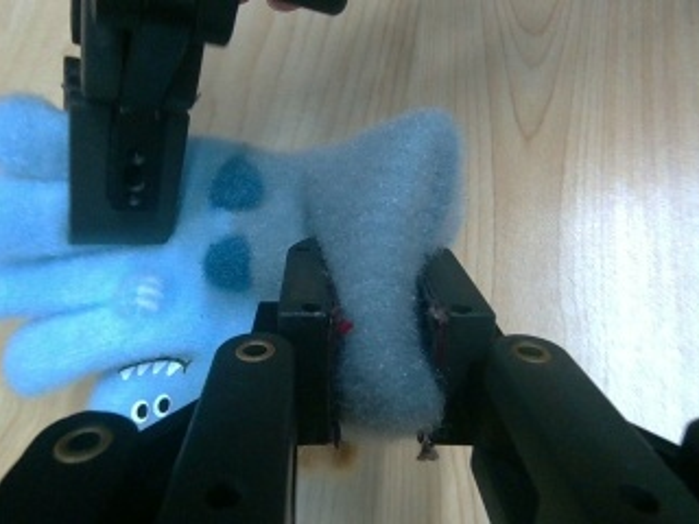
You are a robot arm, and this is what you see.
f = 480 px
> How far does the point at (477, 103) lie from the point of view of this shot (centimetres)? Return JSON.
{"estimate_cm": 17.9}
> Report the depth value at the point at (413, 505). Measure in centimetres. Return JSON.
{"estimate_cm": 13.9}
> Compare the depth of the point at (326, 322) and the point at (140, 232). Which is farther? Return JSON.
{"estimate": "point at (140, 232)"}
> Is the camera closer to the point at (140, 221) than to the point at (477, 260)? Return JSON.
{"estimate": true}
